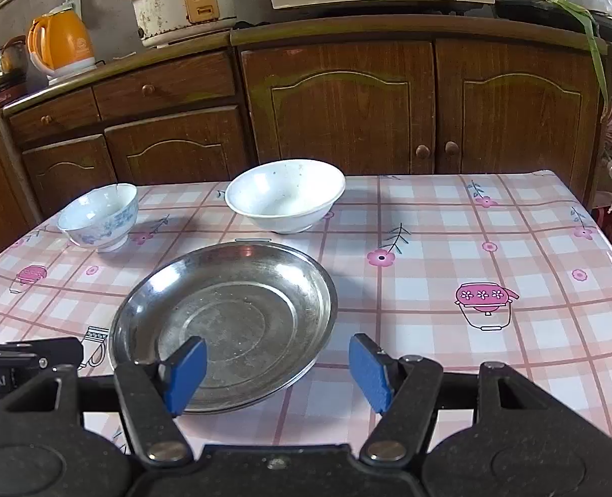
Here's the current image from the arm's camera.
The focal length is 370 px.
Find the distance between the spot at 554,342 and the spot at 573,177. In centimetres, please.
approx. 57.1 cm
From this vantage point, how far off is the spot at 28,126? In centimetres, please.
approx. 82.0 cm
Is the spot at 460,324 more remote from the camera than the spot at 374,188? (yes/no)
no
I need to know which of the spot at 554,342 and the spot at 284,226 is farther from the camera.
the spot at 284,226
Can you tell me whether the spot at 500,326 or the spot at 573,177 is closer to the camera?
the spot at 500,326
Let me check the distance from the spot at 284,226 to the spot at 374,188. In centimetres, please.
approx. 17.9 cm
